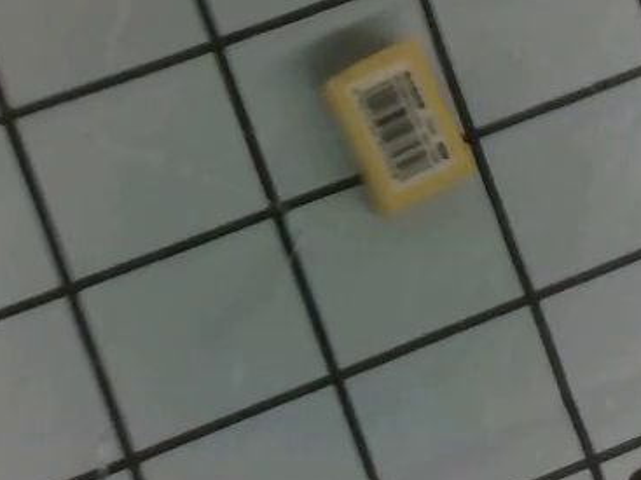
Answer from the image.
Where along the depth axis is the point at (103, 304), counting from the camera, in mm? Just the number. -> 298
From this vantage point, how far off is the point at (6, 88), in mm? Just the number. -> 297
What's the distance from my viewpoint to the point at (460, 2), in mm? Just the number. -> 318
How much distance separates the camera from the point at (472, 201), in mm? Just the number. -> 314
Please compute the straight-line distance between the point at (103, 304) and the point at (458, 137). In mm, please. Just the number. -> 112
